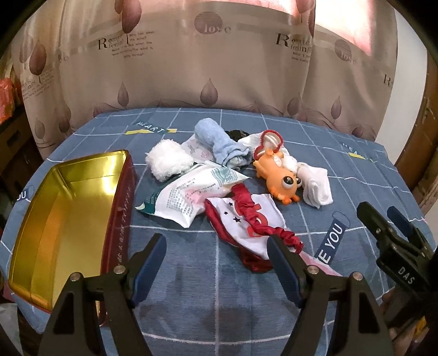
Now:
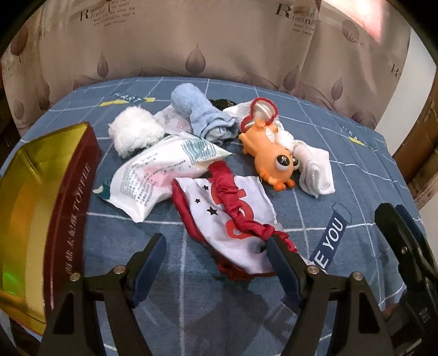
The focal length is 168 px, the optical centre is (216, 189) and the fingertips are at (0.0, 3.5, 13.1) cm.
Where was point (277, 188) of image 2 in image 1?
[285, 202]
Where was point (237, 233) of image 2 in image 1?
[255, 235]
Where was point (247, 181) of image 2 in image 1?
[261, 197]
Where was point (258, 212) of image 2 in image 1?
[271, 220]
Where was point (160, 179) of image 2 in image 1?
[196, 198]
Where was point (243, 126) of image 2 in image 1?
[256, 154]
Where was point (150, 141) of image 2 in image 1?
[184, 169]
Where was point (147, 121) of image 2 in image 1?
[180, 152]
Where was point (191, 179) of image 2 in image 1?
[219, 198]
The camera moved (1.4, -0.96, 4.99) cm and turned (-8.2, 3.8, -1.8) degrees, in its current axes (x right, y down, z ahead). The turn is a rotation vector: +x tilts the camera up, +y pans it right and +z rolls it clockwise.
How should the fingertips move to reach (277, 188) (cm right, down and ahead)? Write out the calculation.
Match in image 1: (285, 202)
Lens distortion: small
Without the rotation = (285, 202) rotated by (8.2, -3.8, 1.8) degrees = (272, 180)
Disparity in y = 180 - 188 = -8 px, too small to triangulate
Depth ≈ 16.6 cm
Right of the camera ≈ 6.3 cm
Down from the camera ≈ -0.1 cm
From the fingertips = (right, down, depth) - fingertips = (6.3, -0.1, 16.6) - (0.0, 3.5, 13.1) = (6.3, -3.6, 3.5) cm
Between the fingers? no
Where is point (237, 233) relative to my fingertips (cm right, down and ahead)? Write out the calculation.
Match in image 1: (255, 235)
Lens distortion: small
Without the rotation = (255, 235) rotated by (8.2, -3.8, 1.8) degrees = (241, 211)
Disparity in y = 211 - 233 = -22 px
Pixels from centre = 211 - 189 = 22 px
Depth = (focal length · move down - pixels from centre · move ahead) / disparity = (168 · (-0.96) - 22 · 4.99) / (-22) = (-161.28 - 109.78) / (-22) = -271.06 / (-22) = 12.3 cm
Right of the camera ≈ 1.6 cm
Down from the camera ≈ 3.4 cm
From the fingertips = (right, down, depth) - fingertips = (1.6, 3.4, 12.3) - (0.0, 3.5, 13.1) = (1.6, -0.1, -0.8) cm
Between the fingers? yes
